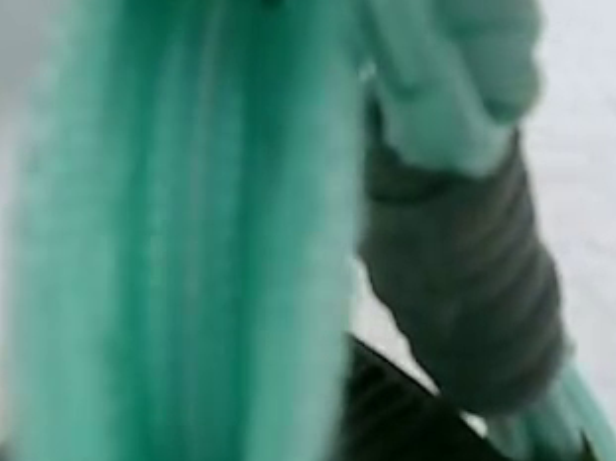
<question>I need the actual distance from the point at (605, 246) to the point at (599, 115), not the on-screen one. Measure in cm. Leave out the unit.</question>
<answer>5.8</answer>
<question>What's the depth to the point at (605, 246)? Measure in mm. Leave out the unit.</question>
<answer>293</answer>
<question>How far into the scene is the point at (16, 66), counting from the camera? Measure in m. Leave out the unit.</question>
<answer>0.371</answer>
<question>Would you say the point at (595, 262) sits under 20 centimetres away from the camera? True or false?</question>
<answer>false</answer>
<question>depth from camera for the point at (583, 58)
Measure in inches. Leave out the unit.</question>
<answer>13.5</answer>
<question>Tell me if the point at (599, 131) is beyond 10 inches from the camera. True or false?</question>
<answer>true</answer>
